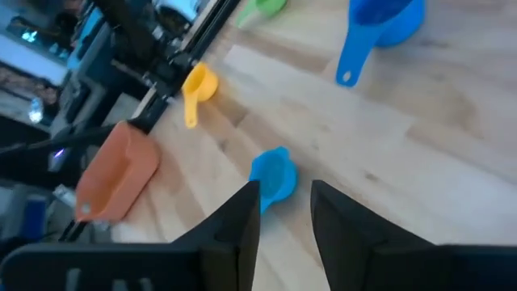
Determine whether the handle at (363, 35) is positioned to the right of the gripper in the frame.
Yes.
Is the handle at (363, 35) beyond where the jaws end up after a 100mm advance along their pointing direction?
Yes.
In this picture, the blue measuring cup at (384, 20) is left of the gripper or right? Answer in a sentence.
The side of the gripper that the blue measuring cup at (384, 20) is on is the right.
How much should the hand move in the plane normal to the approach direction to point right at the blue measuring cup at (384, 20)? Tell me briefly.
It's 125mm right and 87mm up.
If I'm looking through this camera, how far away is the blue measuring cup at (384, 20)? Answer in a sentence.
The blue measuring cup at (384, 20) has a depth from the camera of 287mm.
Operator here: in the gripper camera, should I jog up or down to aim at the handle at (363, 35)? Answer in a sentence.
In this camera frame, the fingers aim at the handle at (363, 35) once they move up.
